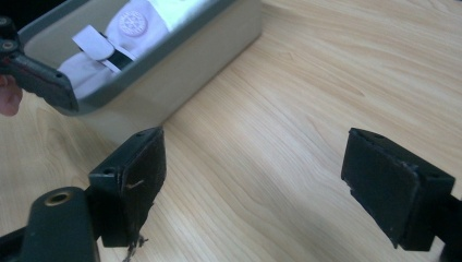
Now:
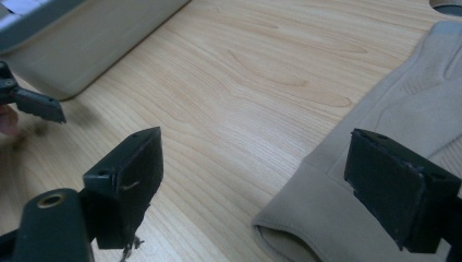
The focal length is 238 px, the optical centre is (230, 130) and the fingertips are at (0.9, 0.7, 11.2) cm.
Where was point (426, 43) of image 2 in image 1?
out of view
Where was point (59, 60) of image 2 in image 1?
[131, 116]
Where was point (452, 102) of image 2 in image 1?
out of view
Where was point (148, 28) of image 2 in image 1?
[215, 71]
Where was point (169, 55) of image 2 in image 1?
[239, 108]
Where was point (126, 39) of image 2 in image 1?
[194, 84]
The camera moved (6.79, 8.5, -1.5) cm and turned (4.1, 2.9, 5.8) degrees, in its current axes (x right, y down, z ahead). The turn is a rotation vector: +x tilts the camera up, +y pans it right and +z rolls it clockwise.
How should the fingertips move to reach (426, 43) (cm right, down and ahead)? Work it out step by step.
Same point in image 1: out of view, so can't triangulate
Depth by eye ~ 19.7 cm
Right of the camera ~ 16.4 cm
Down from the camera ~ -7.3 cm
From the fingertips = (right, down, depth) - fingertips = (16.4, -7.3, 19.7) - (0.9, 0.7, 11.2) = (15.5, -8.0, 8.5) cm
Would closing now pinch that exact spot? no
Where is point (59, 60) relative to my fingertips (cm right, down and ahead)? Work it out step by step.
Same point in image 1: (131, 116)
Lens distortion: small
Corrected for the turn = (131, 116) rotated by (-4.1, -2.9, -5.8) degrees = (117, 144)
Shift in y = 144 - 60 = 84 px
Pixels from centre = 144 - 130 = 14 px
Depth = (focal length * move down - pixels from centre * move ahead) / shift = (238 * 8.5 - 14 * (-1.5)) / 84 = (2023 - (-21)) / 84 = 2044 / 84 = 24.3 cm
Right of the camera ~ -17.7 cm
Down from the camera ~ -7.2 cm
From the fingertips = (right, down, depth) - fingertips = (-17.7, -7.2, 24.3) - (0.9, 0.7, 11.2) = (-18.6, -7.9, 13.1) cm
Would closing now pinch that exact spot? no
